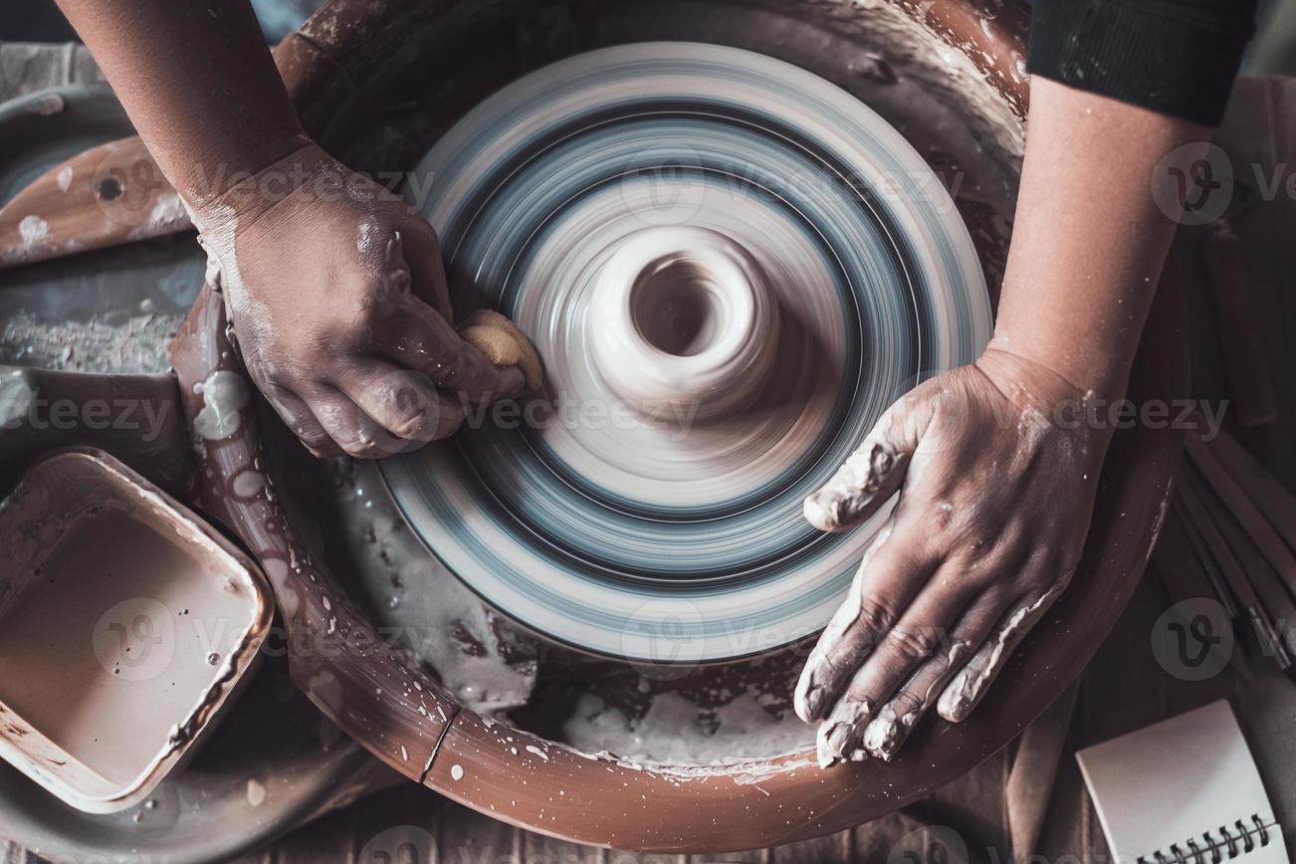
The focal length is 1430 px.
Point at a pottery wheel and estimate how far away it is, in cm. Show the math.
Pixel: (680, 341)
Endpoints: (597, 649), (759, 57)
Span in pixels = sqrt((759 - 597)^2 + (649 - 57)^2) = 614 px
Real span ≈ 27.2 cm
Distance from the camera = focal length * real span / span in pixels = 1430 * 27.2 / 614 = 63.3 cm
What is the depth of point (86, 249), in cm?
70.7
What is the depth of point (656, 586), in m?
0.63
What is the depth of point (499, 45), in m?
0.68
